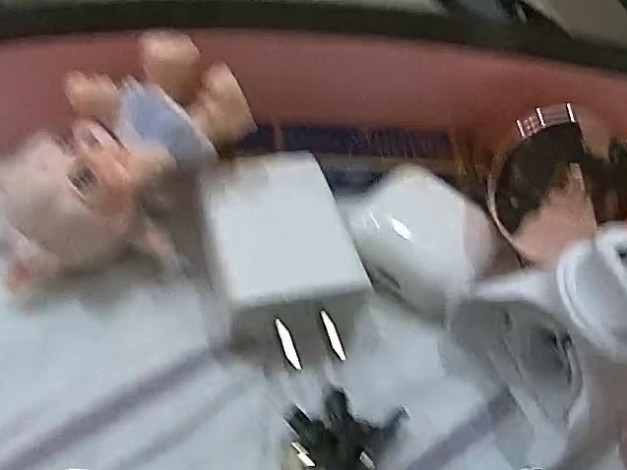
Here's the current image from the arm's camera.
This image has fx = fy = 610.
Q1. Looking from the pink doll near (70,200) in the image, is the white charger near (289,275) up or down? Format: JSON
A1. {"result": "down"}

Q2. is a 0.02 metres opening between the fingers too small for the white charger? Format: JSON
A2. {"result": true}

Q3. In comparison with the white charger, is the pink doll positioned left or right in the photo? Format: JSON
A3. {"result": "left"}

